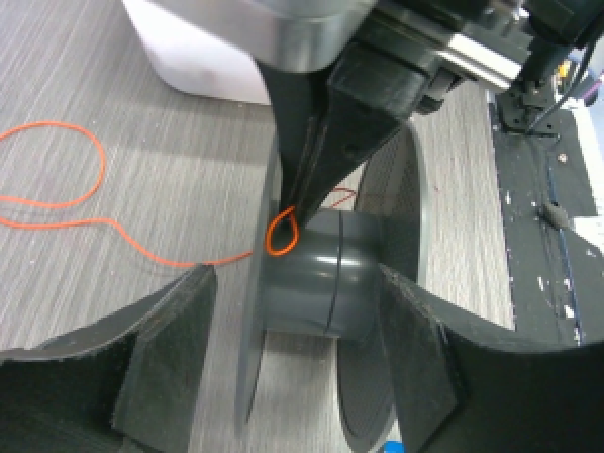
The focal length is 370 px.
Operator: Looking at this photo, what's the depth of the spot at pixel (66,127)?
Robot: 14.9 inches.
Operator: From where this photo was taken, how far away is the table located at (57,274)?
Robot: 12.5 inches.
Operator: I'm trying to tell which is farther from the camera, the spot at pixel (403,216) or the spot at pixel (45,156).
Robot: The spot at pixel (45,156).
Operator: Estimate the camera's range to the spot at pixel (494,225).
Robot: 14.9 inches.
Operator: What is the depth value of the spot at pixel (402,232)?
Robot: 7.0 inches.
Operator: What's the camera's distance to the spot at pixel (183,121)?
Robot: 15.6 inches.
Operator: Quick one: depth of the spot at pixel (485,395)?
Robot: 2.4 inches.
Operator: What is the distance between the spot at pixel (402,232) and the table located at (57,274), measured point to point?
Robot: 11.8 inches.
